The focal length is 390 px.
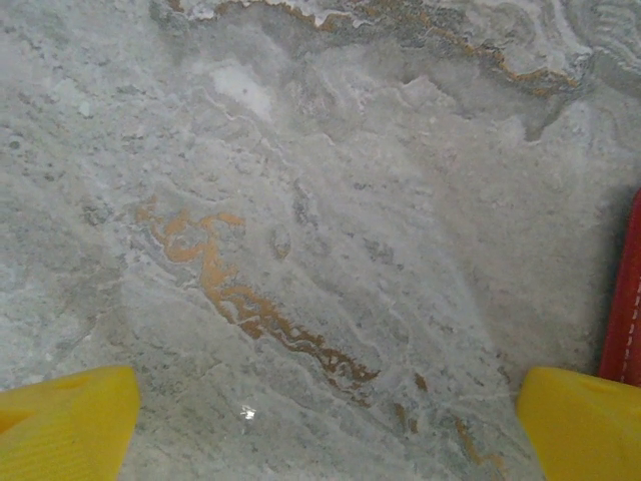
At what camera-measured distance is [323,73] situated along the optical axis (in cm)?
9.2

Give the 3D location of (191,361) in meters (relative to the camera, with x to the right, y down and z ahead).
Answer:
(-0.034, 0.030, 0.099)

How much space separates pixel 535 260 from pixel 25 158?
5.05 inches

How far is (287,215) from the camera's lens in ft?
0.310

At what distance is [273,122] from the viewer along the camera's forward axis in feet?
0.307

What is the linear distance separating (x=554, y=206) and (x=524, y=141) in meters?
0.016

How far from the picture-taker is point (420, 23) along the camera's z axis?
0.090 meters

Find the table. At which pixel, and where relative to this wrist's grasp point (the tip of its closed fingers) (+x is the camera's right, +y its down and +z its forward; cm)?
(299, 150), offset (-0.7, -5.6, 0.1)

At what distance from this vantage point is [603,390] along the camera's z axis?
7.5 centimetres

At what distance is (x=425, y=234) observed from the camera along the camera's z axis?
0.092m

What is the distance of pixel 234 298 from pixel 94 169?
4.8 cm

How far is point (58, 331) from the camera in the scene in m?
0.101

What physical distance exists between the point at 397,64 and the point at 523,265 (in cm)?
5.5

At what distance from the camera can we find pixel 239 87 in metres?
0.094

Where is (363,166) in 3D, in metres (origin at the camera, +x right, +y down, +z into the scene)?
(0.009, -0.017, 0.093)
